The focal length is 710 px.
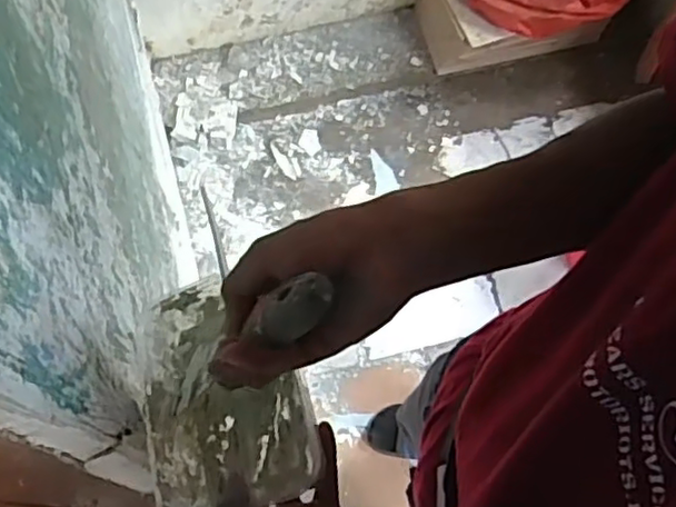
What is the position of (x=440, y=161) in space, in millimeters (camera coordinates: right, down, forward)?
(240, -216, 1714)

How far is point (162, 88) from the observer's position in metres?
1.682

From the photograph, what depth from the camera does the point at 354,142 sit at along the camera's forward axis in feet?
5.663

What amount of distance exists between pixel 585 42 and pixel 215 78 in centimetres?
91.7

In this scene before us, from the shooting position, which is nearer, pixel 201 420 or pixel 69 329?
pixel 69 329

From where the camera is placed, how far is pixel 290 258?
0.361 meters

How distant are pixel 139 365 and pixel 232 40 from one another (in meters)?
1.356

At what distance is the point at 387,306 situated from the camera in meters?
0.361

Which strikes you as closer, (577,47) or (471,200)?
(471,200)

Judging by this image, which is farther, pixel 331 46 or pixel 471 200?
pixel 331 46

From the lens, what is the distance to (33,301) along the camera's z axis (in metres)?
0.315

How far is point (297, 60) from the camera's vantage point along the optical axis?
1.754 m

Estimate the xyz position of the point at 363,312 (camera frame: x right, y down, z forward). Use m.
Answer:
(0.012, 0.031, 0.359)

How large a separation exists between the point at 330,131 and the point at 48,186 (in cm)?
137.0

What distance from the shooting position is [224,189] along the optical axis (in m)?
1.658

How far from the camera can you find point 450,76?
5.864 ft

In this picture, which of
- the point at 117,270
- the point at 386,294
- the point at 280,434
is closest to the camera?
the point at 386,294

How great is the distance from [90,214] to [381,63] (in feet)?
4.528

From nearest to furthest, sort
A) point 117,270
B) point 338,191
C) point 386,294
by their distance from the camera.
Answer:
1. point 386,294
2. point 117,270
3. point 338,191

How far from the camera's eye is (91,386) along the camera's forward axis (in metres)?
0.378

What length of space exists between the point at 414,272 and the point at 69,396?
0.594 ft

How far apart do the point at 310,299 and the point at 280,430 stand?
20.7 cm

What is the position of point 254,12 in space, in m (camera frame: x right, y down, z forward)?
(-0.200, -0.561, 1.666)
